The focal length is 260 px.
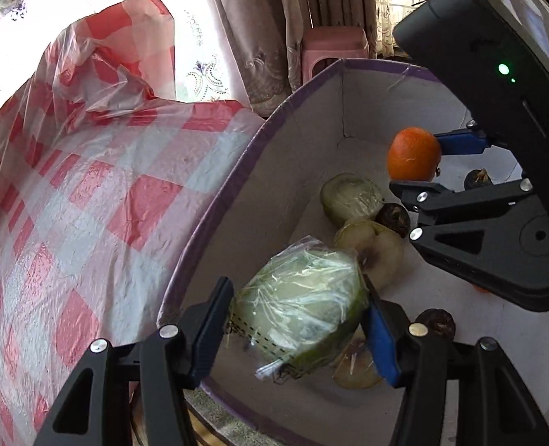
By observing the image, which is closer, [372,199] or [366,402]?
[366,402]

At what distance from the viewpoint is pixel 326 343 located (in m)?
0.081

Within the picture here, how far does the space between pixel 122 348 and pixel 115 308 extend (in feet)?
0.267

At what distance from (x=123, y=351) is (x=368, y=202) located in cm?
21.7

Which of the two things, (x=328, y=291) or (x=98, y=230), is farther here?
(x=98, y=230)

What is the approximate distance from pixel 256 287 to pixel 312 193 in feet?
0.617

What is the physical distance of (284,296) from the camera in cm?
9.7

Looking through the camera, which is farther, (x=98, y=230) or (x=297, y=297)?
(x=98, y=230)

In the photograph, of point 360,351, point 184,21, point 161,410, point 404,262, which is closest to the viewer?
point 161,410

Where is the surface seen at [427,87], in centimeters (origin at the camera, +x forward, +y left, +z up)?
(21.1, -16.4, 14.8)

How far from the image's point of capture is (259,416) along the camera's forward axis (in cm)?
9.1

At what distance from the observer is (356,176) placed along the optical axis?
0.245 m

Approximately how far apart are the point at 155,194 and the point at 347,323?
0.158 meters

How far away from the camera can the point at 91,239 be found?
171 millimetres

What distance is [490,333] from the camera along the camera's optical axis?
0.155m

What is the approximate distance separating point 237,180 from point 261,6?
91.8 cm

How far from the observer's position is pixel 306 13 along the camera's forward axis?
99.7 cm

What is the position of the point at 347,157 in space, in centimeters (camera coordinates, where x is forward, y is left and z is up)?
(30.0, -9.0, 8.2)

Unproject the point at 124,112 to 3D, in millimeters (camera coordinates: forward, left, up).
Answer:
(254, 188, 134)

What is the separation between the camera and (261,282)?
0.108 m

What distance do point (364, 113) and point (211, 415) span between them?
328 mm

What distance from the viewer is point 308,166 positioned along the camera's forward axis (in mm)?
259

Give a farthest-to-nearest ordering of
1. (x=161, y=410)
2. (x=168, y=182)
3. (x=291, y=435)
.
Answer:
(x=168, y=182)
(x=291, y=435)
(x=161, y=410)
